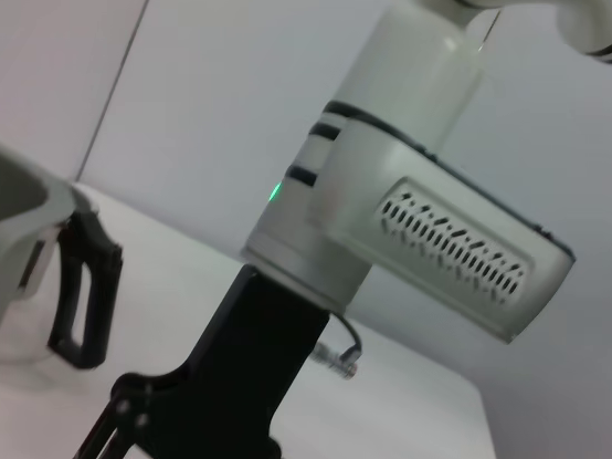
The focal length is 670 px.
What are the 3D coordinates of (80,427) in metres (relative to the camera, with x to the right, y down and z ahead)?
(-0.150, 0.132, 0.454)

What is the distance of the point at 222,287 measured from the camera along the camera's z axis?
783mm

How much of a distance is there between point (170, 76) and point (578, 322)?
61.4 centimetres

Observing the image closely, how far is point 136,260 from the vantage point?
2.444 feet

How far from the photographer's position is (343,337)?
2.648 ft

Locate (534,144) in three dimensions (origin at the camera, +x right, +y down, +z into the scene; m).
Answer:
(0.282, -0.105, 0.833)

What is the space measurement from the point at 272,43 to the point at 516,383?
55.1 centimetres

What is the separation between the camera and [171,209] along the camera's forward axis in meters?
0.903

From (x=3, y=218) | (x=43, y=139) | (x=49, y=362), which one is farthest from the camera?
(x=43, y=139)

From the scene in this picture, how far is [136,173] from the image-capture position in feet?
2.933

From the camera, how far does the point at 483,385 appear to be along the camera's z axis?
0.920 meters

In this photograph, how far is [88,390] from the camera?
1.624 feet

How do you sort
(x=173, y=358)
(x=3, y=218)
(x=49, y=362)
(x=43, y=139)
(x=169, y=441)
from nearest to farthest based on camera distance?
(x=3, y=218)
(x=169, y=441)
(x=49, y=362)
(x=173, y=358)
(x=43, y=139)

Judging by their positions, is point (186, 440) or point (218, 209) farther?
point (218, 209)

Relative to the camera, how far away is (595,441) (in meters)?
0.921

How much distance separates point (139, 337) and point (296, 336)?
30.4 cm

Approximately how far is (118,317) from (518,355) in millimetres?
547

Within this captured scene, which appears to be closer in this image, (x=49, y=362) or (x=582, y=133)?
(x=49, y=362)

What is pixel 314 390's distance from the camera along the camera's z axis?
651 millimetres

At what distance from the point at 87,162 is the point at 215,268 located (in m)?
0.234

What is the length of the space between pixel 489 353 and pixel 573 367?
11.0 cm

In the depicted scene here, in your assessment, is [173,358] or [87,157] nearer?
[173,358]

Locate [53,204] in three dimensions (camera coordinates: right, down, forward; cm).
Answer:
(-9.3, -0.9, 24.9)
